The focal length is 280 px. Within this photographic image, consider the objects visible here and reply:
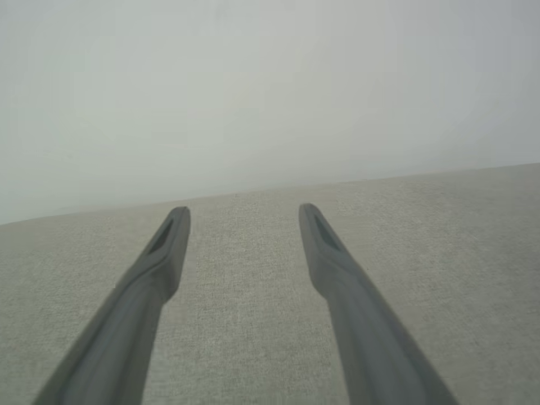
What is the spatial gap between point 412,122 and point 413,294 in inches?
17.82

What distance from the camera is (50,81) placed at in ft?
1.500

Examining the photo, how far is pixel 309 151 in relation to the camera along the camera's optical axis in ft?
1.889

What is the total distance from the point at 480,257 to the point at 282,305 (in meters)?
0.192

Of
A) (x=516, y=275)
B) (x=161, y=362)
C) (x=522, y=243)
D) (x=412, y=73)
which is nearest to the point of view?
(x=161, y=362)

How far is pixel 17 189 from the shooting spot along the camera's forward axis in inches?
21.71

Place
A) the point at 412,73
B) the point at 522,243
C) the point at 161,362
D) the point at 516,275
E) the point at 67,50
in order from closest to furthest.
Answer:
1. the point at 161,362
2. the point at 516,275
3. the point at 522,243
4. the point at 67,50
5. the point at 412,73

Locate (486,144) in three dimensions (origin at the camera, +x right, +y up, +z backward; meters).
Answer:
(0.483, 0.130, -0.612)

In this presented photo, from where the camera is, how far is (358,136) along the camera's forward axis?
0.571 m

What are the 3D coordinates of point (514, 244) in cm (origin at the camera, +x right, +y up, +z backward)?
(24.1, -4.1, -27.1)

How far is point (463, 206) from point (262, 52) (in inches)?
15.36

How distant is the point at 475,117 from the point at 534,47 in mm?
165

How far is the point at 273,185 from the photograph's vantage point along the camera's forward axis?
606mm

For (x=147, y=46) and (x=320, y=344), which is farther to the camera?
(x=147, y=46)

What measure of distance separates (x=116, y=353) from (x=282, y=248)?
233 millimetres

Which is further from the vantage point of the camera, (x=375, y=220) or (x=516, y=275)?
(x=375, y=220)

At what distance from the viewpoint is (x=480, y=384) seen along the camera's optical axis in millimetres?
170

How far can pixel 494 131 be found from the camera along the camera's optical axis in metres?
0.599

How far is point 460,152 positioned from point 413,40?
0.276m

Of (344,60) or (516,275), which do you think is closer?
(516,275)

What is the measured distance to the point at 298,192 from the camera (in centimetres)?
40.3

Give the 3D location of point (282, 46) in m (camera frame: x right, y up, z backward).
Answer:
(0.023, 0.275, -0.472)

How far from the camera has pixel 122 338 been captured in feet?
0.208
